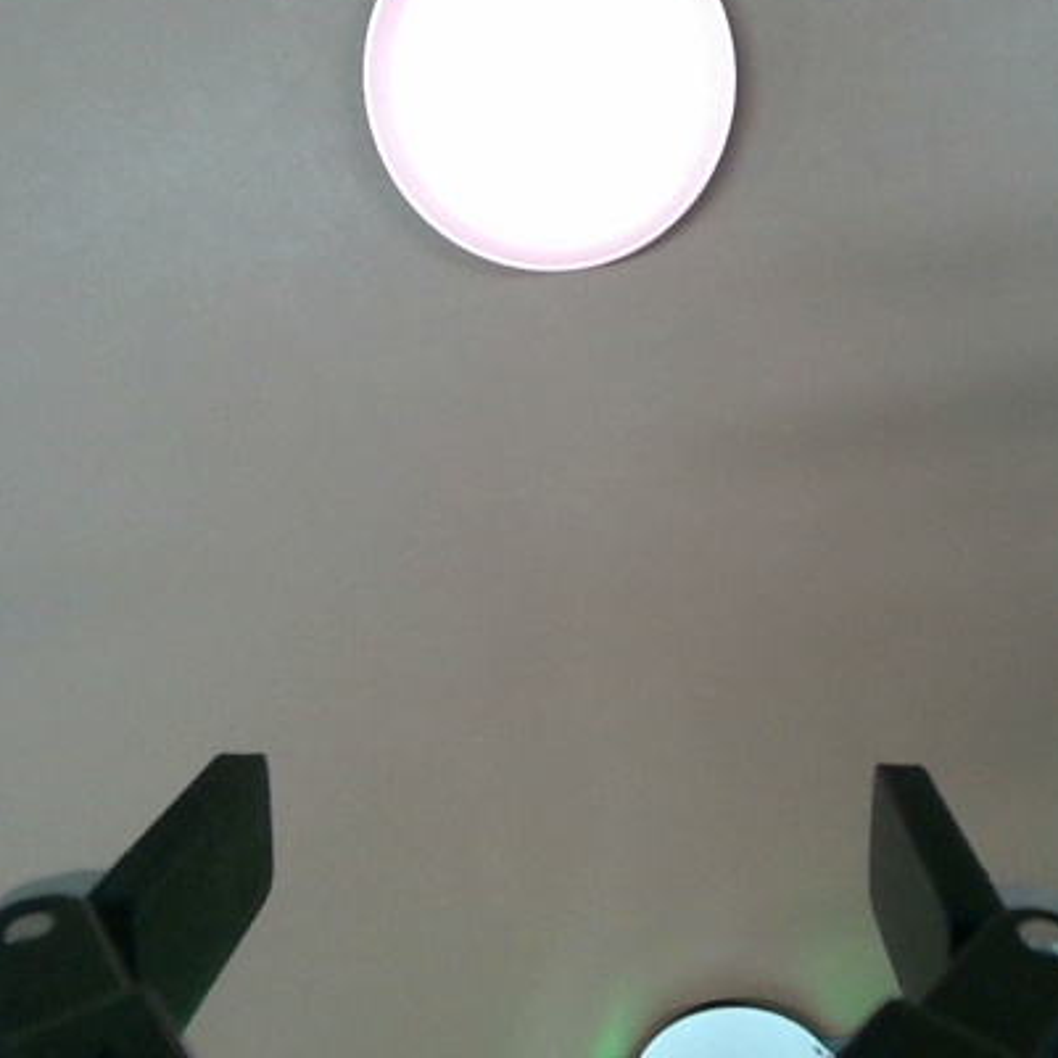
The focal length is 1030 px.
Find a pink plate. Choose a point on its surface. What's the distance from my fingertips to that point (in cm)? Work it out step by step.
Where the fingertips would meet: pixel (574, 822), depth ~ 16.4 cm
Pink plate: pixel (552, 56), depth ~ 55.7 cm
Ahead = object depth - fingertip depth = 55.7 - 16.4 = 39.3 cm
Right of the fingertips ~ -3.7 cm
Down from the fingertips ~ -26.9 cm
Total distance = sqrt(ahead**2 + right**2 + down**2) = sqrt(39.3**2 + (-3.7)**2 + (-26.9)**2) = 47.8 cm
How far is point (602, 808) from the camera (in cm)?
67.1
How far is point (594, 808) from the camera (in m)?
0.671
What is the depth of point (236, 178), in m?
0.579
